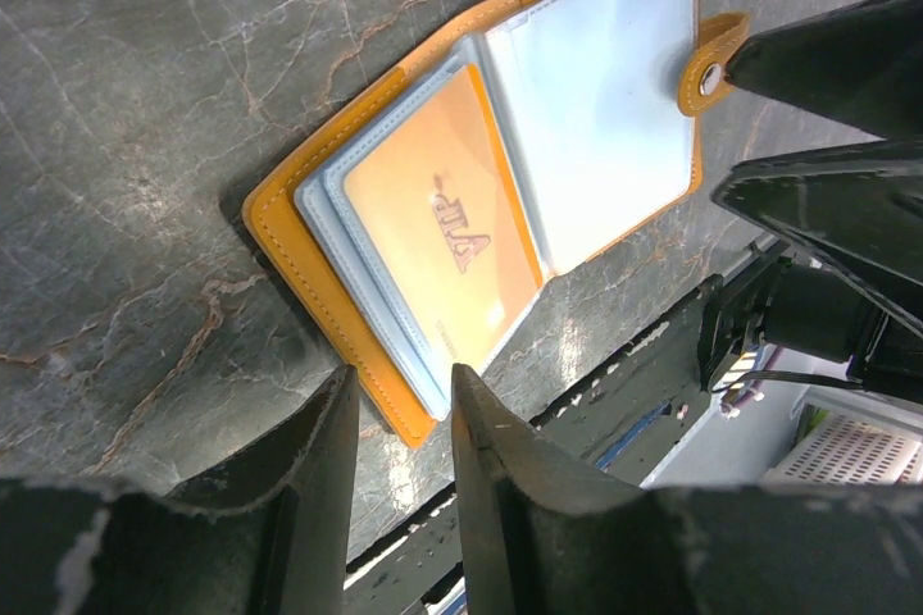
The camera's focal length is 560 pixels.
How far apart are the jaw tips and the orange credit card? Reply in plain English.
Straight-line range from the fingertips to the orange credit card: 5.2cm.
